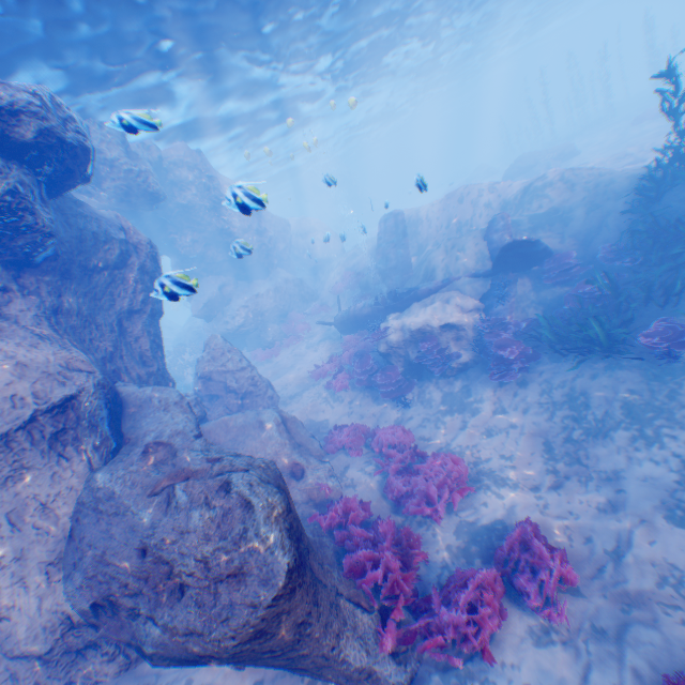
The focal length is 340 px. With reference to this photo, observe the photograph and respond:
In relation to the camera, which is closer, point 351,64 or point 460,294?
point 460,294

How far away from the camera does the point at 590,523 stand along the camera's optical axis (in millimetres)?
6352

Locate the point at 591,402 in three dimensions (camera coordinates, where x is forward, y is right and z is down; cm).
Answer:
(853, 620, 151)

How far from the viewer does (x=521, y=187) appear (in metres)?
15.6

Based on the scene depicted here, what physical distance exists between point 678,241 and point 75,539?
50.5 feet

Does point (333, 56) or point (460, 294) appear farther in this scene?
point (333, 56)

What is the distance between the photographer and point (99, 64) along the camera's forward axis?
10.9 meters

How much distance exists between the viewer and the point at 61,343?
7.27 m

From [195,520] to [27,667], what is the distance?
3.79m

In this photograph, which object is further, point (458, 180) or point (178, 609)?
point (458, 180)

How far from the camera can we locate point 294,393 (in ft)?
51.8

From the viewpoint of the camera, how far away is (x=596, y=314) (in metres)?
10.1

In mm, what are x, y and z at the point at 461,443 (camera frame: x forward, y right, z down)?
(9867, 3438, 2914)

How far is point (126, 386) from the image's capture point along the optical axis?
8.64 metres

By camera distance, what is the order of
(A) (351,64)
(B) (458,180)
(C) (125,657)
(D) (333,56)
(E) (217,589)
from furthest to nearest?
1. (B) (458,180)
2. (A) (351,64)
3. (D) (333,56)
4. (C) (125,657)
5. (E) (217,589)

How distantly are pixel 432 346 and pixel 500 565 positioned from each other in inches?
286

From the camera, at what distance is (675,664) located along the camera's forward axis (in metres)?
4.11

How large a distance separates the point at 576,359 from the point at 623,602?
6257 mm

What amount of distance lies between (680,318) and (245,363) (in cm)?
1341

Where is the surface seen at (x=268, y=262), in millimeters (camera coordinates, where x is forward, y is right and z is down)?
(25500, -5538, -5937)

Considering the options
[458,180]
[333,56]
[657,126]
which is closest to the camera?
[333,56]

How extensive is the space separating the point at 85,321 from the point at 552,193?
16900mm

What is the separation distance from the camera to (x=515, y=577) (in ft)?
18.0
